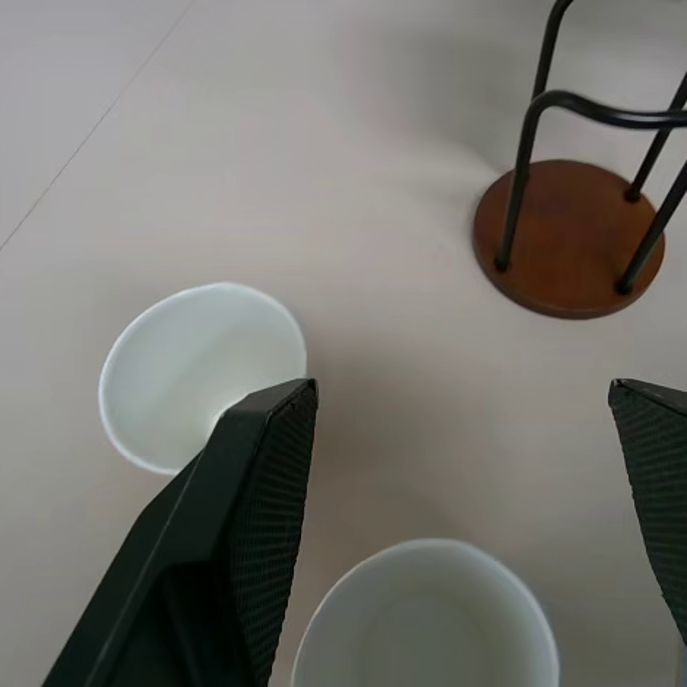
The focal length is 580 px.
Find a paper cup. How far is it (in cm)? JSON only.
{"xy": [219, 342], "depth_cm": 24.7}
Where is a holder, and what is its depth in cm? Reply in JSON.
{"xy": [586, 256], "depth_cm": 30.9}
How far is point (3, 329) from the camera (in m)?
0.320
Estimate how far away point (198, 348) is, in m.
0.246
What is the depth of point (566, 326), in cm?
30.5
